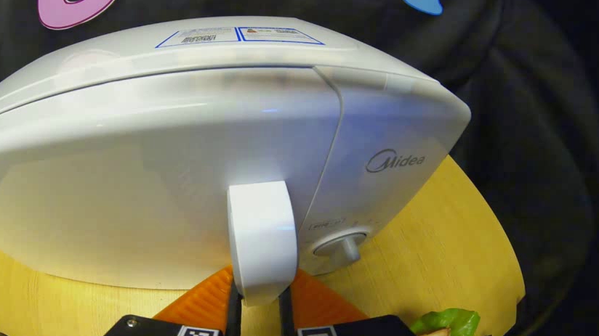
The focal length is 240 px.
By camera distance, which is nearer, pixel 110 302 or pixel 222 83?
pixel 222 83

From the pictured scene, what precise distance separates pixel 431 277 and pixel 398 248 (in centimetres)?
7.6

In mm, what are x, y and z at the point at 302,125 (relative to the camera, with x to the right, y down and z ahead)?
(1, -14, 67)

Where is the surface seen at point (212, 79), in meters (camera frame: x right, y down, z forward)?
(-0.026, -0.031, 0.063)

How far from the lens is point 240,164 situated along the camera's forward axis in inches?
2.81

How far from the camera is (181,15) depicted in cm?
28.4

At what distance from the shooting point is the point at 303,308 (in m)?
0.082

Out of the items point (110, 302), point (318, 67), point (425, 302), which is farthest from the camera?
point (425, 302)

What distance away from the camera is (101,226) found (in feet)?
0.252

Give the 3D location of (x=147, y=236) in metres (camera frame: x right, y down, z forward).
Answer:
(-0.072, 0.038, 0.091)

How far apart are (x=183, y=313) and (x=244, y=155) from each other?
7.9 cm

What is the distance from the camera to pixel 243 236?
0.070 metres

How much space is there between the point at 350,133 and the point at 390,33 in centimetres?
47.9

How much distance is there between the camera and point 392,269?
26.0 cm

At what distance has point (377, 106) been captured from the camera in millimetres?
74

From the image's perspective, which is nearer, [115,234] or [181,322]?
[181,322]

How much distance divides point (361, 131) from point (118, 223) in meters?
0.111

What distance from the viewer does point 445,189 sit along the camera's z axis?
0.388m

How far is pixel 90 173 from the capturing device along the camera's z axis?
0.181ft

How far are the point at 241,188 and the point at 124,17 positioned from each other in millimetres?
467

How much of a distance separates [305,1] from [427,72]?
34.7 cm

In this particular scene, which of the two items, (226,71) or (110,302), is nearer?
(226,71)

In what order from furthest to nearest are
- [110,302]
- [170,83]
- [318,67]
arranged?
1. [110,302]
2. [318,67]
3. [170,83]
